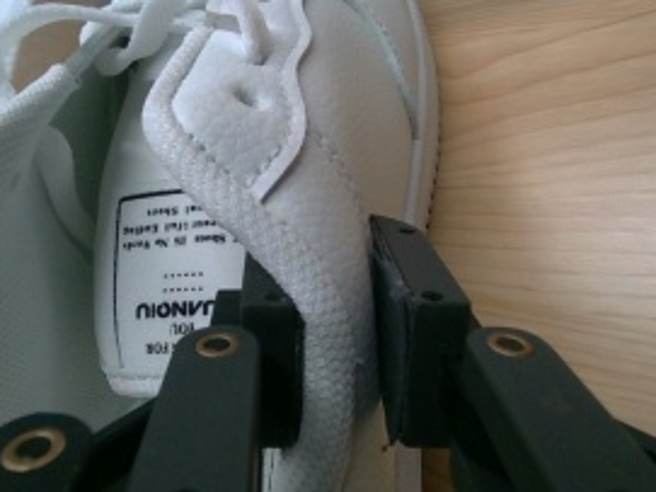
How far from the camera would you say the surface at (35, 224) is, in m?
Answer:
Approximately 0.119 m
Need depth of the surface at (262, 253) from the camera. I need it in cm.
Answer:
Approximately 8.2 cm
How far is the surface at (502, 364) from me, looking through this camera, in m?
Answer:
Approximately 0.068 m
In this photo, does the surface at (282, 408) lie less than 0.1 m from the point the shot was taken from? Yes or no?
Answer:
Yes
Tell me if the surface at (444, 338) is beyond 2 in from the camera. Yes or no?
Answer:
Yes
